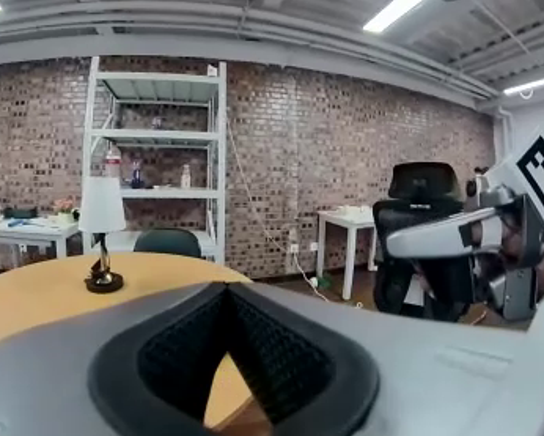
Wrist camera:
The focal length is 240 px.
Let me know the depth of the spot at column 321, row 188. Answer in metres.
2.70 m
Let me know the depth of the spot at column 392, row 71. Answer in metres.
2.81 m
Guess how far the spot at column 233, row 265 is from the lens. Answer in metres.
2.51 m
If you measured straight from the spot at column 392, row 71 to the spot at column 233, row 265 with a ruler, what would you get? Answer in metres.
3.24 m
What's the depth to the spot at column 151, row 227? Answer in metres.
2.13 m
